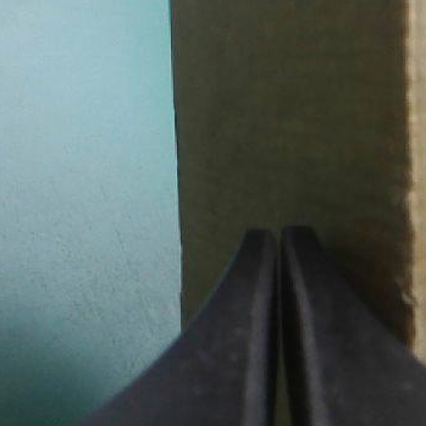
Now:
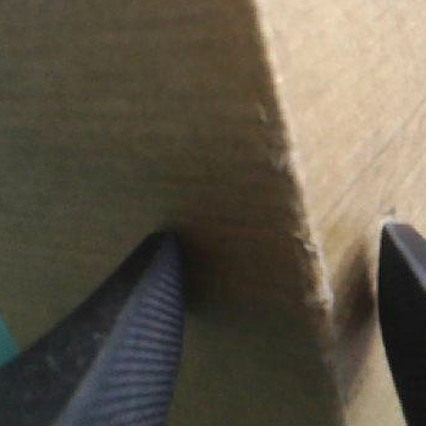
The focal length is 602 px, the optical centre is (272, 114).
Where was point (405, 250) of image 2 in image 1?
on the gripper
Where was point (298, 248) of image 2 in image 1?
moved
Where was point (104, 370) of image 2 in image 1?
on the gripper
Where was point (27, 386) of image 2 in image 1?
on the gripper
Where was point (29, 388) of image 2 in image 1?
on the gripper
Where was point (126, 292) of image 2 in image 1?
on the gripper
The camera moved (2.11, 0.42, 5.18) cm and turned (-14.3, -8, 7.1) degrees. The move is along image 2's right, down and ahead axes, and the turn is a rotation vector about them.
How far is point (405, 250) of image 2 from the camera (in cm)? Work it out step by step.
Same point in image 1: it moves with the camera, so can't triangulate
Depth: about 10.3 cm
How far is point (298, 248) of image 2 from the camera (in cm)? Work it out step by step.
Same point in image 1: it moved, so can't triangulate
Depth: about 10.4 cm
